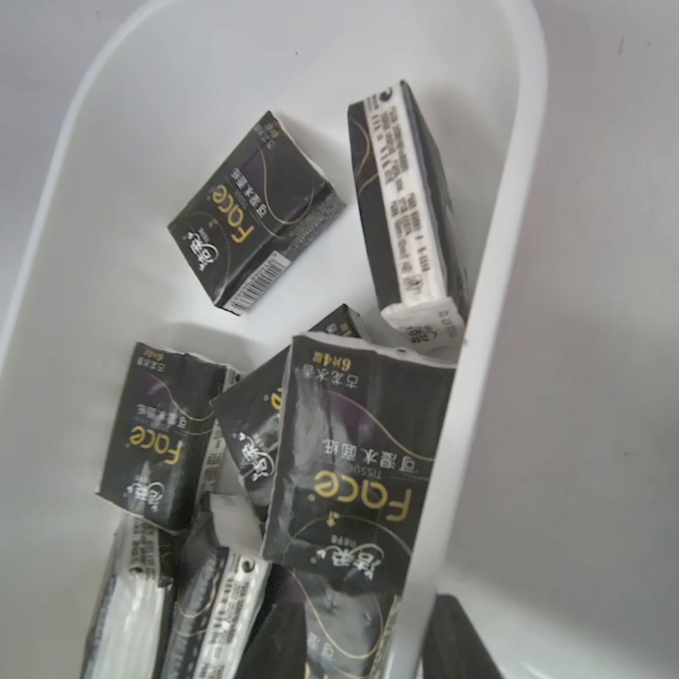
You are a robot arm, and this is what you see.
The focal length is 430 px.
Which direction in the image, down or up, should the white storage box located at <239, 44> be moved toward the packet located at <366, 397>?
Down
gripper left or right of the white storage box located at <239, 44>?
Right
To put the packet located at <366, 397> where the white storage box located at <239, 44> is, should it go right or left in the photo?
Left
